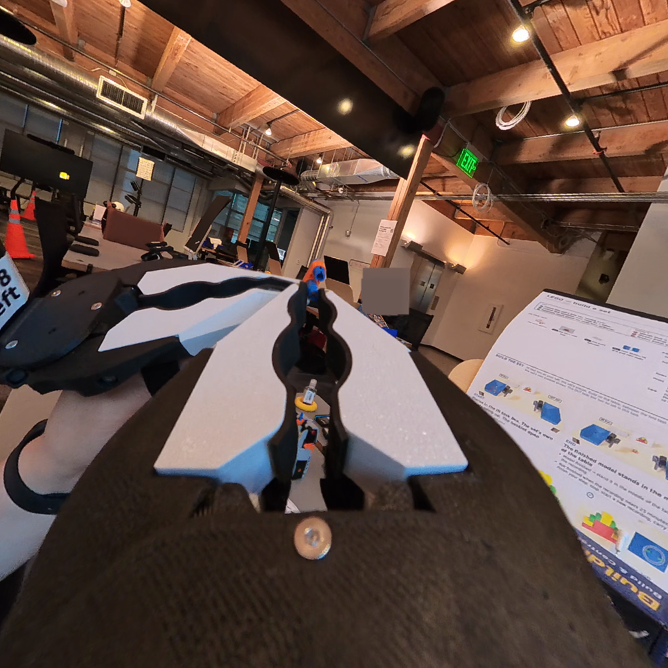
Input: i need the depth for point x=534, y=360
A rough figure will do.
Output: around 2 ft
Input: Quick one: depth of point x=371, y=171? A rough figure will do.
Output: around 15 ft
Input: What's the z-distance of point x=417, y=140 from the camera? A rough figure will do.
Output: around 12 ft
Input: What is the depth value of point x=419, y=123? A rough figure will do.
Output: around 11 ft
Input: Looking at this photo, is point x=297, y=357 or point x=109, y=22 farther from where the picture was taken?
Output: point x=109, y=22
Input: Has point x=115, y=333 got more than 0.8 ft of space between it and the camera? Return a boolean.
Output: false
